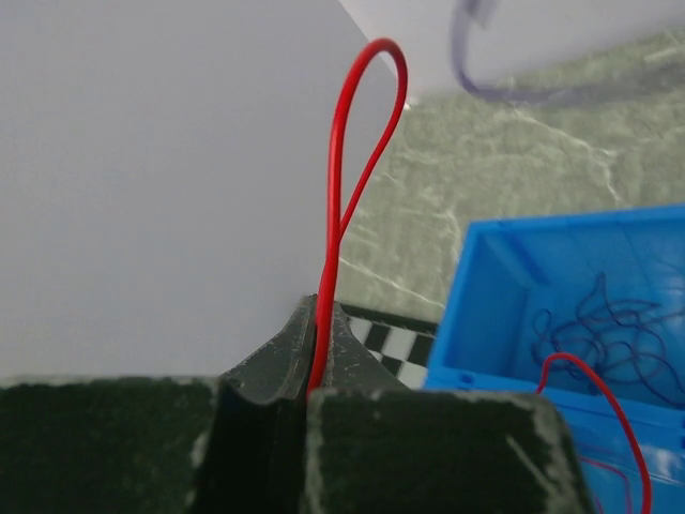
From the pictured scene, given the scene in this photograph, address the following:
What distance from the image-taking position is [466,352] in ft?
1.179

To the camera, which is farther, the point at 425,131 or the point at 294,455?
the point at 425,131

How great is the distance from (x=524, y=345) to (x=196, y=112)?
480mm

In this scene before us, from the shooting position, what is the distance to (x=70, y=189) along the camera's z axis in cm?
45.5

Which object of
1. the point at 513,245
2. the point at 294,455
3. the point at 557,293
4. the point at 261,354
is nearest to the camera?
the point at 294,455

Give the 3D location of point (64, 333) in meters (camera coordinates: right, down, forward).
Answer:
(-0.306, 0.082, 0.459)

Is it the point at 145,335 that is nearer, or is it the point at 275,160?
the point at 145,335

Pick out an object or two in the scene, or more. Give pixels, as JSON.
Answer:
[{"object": "red cable", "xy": [369, 118]}]

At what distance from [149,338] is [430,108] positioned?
58.3 cm

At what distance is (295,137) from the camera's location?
0.648 meters

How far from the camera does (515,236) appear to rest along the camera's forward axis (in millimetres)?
369

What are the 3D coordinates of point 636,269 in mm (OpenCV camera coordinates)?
(246, 8, 345)

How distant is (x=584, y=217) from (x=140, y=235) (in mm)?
470

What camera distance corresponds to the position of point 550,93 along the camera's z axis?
0.568 m

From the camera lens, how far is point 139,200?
0.503 metres

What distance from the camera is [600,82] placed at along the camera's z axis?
1.710ft

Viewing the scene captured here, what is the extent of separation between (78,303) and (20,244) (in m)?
0.083

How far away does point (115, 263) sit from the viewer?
48.9 centimetres
